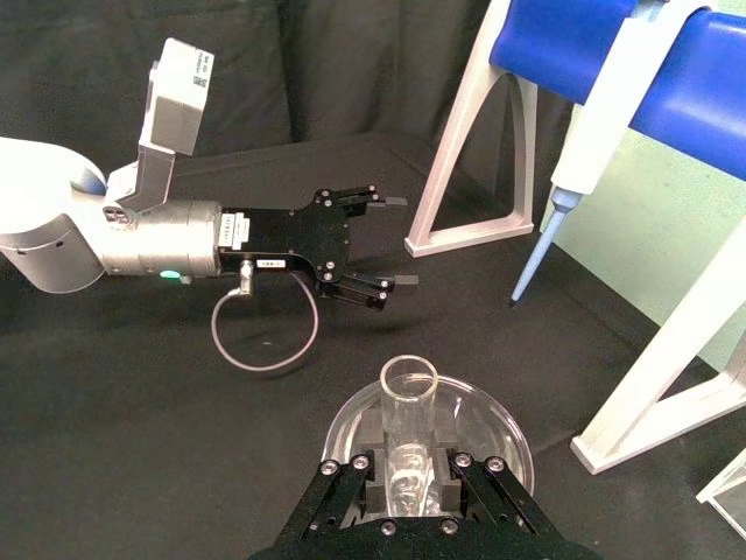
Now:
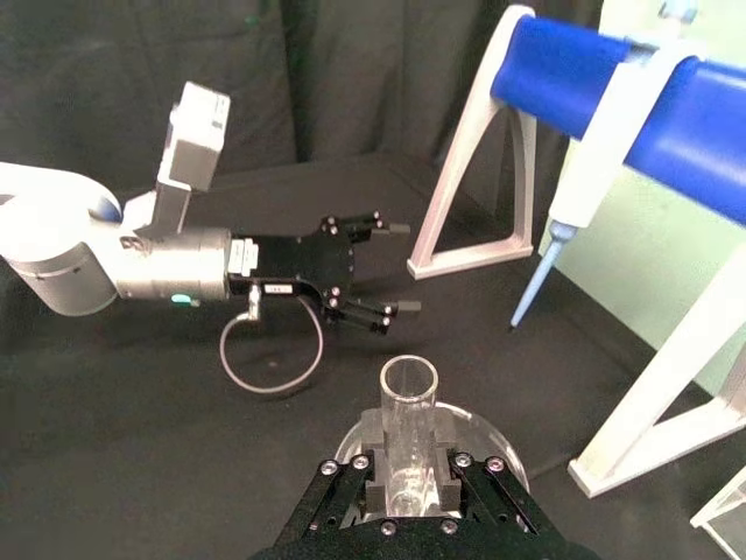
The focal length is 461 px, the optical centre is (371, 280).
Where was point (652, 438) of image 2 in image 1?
[655, 414]
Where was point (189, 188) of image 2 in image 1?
[173, 153]
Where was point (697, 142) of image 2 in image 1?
[709, 100]
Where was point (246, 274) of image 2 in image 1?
[237, 248]
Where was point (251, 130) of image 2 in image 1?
[243, 108]
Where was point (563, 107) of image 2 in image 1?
[565, 71]
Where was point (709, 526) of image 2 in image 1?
[715, 501]
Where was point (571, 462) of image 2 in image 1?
[574, 438]
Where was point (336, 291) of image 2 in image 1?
[331, 264]
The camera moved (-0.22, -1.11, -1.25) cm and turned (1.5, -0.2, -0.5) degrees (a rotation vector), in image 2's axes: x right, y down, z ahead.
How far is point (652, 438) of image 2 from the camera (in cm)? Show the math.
Same point in image 1: (655, 414)
Lens distortion: small
Corrected for the turn = (655, 414) rotated by (-1.5, 0.2, 0.5) degrees = (658, 430)
Disparity in y = 430 - 438 = -8 px, too small to triangulate
Depth ≈ 36.1 cm
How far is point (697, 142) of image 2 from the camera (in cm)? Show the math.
Same point in image 1: (709, 100)
Lens distortion: small
Corrected for the turn = (709, 100) rotated by (-1.5, 0.2, 0.5) degrees = (710, 116)
Disparity in y = 116 - 142 = -26 px
Pixels from centre = 116 - 280 = -164 px
Depth = (focal length × move down - pixels from centre × move ahead) / disparity = (461 × (-1.11) - (-164) × (-1.25)) / (-26) = (-511.71 - 205) / (-26) = -716.71 / (-26) = 27.6 cm
